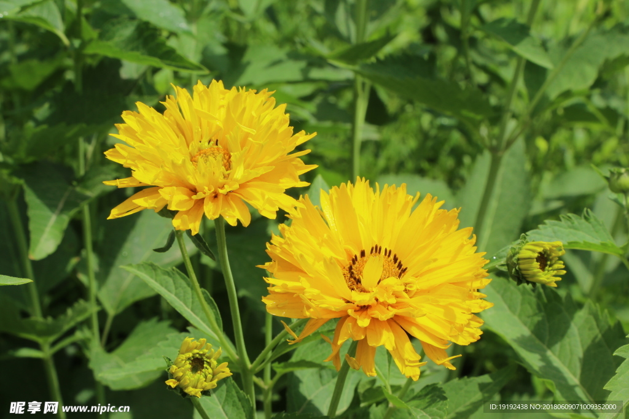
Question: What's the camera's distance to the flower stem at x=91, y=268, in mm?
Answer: 402 millimeters.

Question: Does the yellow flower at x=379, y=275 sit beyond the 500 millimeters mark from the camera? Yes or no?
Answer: No.

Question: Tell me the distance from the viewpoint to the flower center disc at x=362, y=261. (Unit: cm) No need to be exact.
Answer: 28 centimeters.

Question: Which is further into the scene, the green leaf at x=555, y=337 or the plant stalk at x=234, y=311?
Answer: The green leaf.

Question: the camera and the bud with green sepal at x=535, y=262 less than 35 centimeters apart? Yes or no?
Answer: Yes.

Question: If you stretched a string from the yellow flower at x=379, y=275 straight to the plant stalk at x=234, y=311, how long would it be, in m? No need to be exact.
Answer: 0.06 meters.

